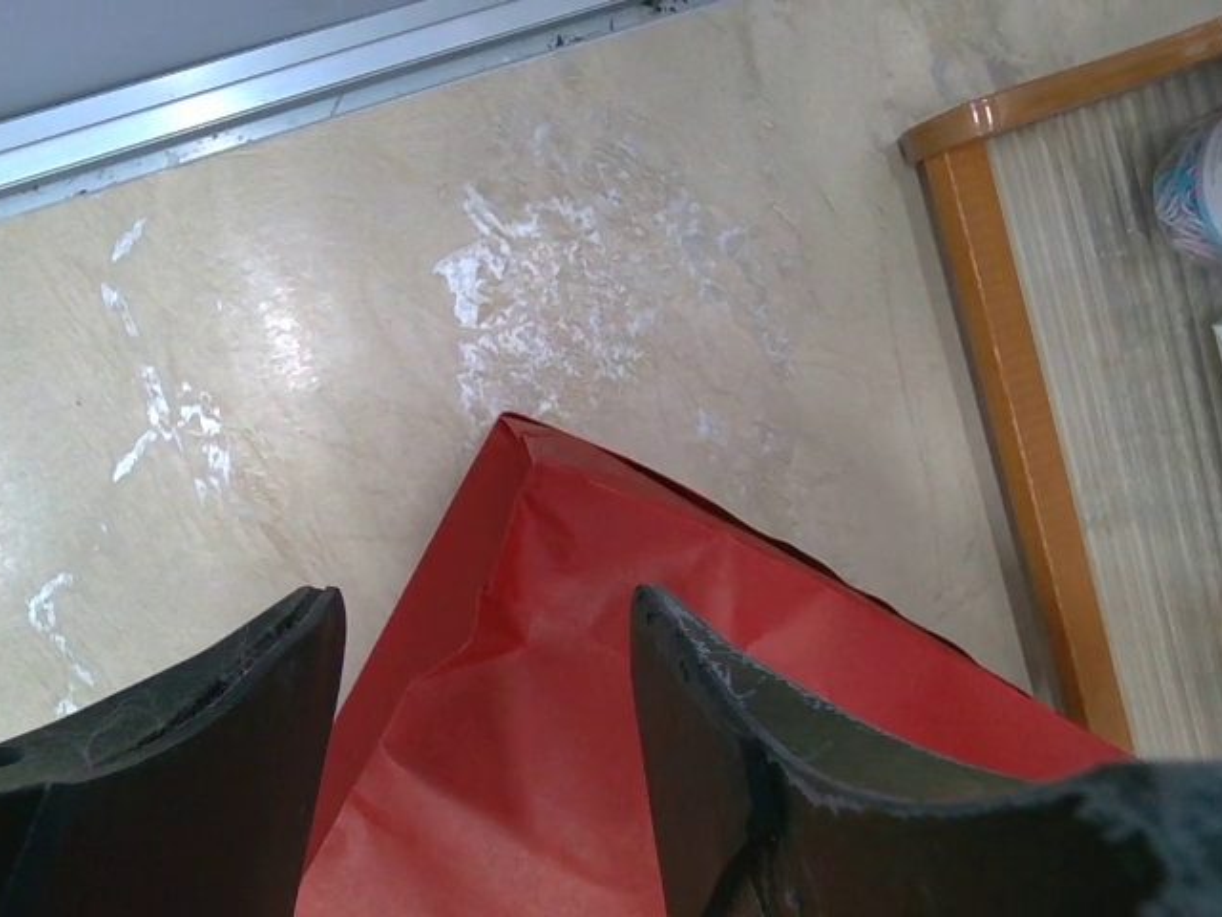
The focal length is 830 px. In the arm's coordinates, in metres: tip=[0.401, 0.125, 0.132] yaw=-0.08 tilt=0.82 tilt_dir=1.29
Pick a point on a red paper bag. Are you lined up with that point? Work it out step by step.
Red paper bag: pixel (482, 803)
Where the gripper would land if it went straight down: (420, 526)
Offset right in the picture ~ 0.009 m
Offset up in the picture ~ -0.061 m
Picture right, in the arm's axes = (cos(yaw), sin(yaw)) = (cos(-0.08), sin(-0.08)) = (0.997, -0.080)
Picture up, in the arm's axes = (-sin(yaw), cos(yaw)) = (0.080, 0.997)
Move = offset right * picture right + offset up * picture up = 0.009 * (0.997, -0.080) + (-0.061) * (0.080, 0.997) = (0.004, -0.062) m
Target = tip + move = (0.401, 0.125) + (0.004, -0.062) = (0.405, 0.063) m
Length of the move = sqrt(0.004**2 + (-0.062)**2) = 0.062 m
Lined up (within 0.02 m)? 0.062 >= 0.02, so no
